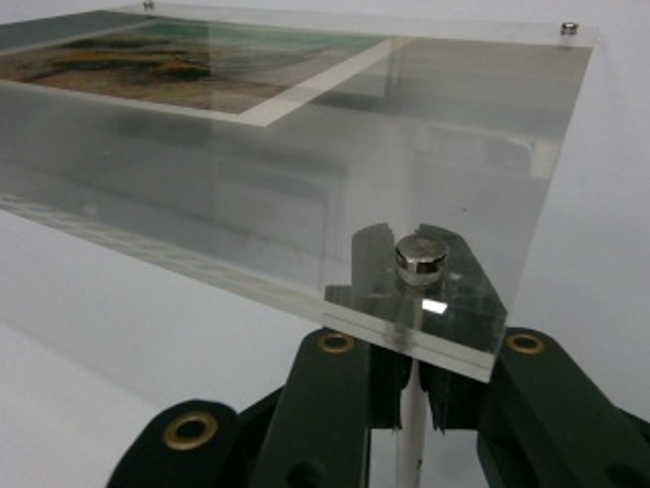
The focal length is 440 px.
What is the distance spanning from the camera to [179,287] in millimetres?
180

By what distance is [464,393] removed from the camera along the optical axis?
7.4cm

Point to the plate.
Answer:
(342, 173)

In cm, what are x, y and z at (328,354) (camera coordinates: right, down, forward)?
(0.1, 1.8, 7.3)

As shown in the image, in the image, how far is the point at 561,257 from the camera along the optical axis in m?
0.149

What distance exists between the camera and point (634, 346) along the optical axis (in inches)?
4.90

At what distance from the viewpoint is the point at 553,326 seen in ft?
0.442

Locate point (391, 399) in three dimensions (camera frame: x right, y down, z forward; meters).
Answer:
(0.012, 0.029, 0.080)

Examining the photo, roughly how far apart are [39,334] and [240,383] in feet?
0.294

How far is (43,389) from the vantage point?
0.541 feet

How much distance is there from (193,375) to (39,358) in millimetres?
65

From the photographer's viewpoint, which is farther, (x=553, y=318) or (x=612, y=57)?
(x=612, y=57)

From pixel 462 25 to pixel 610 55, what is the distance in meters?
0.088

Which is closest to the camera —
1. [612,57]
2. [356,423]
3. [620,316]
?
[356,423]

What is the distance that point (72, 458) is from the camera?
147 millimetres

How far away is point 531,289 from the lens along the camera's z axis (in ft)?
0.473
